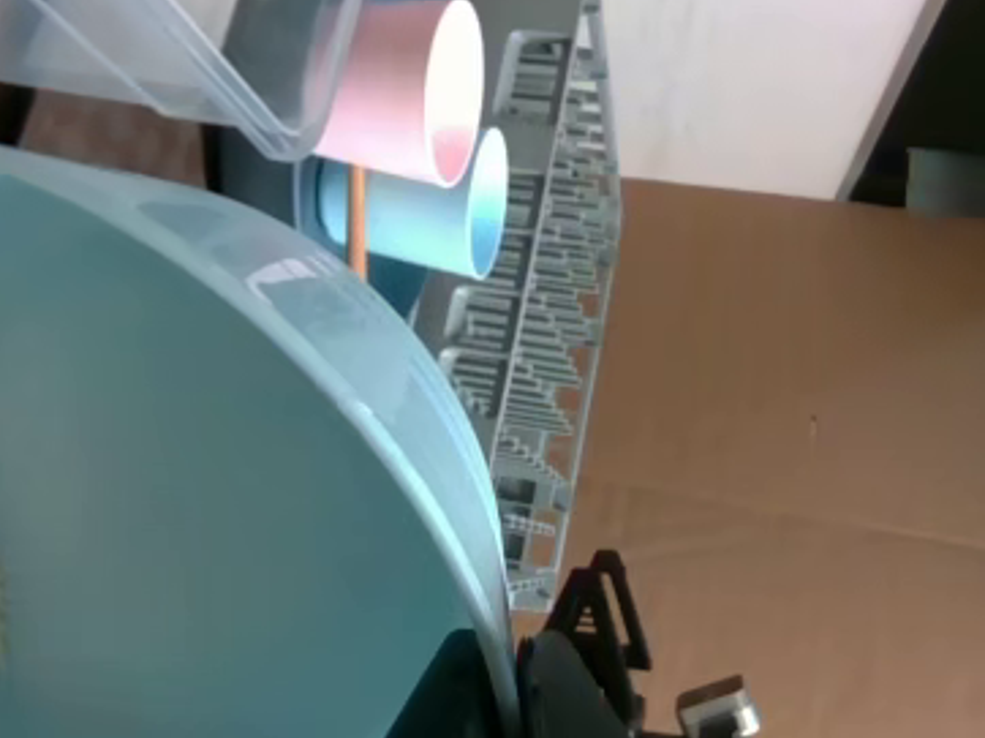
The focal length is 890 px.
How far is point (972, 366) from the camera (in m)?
1.05
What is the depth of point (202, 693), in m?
0.14
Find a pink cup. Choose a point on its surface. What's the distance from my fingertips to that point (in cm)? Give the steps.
Where the fingertips would meet: pixel (487, 675), depth ≈ 9.5 cm
Pink cup: pixel (409, 104), depth ≈ 33.8 cm
Ahead = object depth - fingertip depth = 33.8 - 9.5 = 24.3 cm
Right of the fingertips ≈ -3.2 cm
Down from the fingertips ≈ -13.2 cm
Straight-line distance = √(ahead² + right² + down²) = √(24.3² + (-3.2)² + (-13.2)²) = 27.8 cm
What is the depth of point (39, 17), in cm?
17.9
